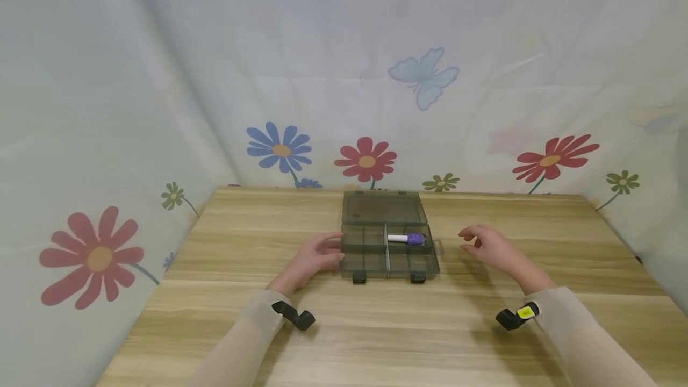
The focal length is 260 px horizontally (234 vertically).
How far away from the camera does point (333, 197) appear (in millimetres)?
719

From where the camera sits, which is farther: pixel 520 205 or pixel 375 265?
pixel 520 205

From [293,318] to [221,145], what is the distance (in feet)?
1.530

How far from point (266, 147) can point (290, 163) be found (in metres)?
0.072

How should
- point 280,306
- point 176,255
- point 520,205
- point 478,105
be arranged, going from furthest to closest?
point 520,205
point 176,255
point 478,105
point 280,306

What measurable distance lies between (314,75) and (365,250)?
0.408 meters

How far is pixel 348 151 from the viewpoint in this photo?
0.628 m

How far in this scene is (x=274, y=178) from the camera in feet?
2.362

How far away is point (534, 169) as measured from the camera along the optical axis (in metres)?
0.649

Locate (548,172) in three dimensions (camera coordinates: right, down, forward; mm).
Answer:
(494, -61, 655)

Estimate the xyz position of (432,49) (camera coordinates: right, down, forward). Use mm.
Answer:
(137, -269, 441)

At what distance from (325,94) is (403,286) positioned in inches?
17.57

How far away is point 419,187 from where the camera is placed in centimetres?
71.8

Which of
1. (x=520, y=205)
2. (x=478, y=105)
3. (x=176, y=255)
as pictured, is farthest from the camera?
(x=520, y=205)

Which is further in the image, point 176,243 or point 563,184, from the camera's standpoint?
point 563,184

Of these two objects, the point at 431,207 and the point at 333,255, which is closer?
the point at 333,255

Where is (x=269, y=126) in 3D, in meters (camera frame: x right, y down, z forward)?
(-0.177, -0.168, 0.580)

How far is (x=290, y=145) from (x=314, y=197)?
17.8 centimetres

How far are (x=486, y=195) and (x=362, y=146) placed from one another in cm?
37.0

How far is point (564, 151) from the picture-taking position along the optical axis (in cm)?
58.8

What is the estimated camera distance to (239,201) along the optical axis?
0.707 meters

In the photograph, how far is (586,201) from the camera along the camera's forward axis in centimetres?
69.8

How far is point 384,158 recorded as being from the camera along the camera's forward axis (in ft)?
2.093
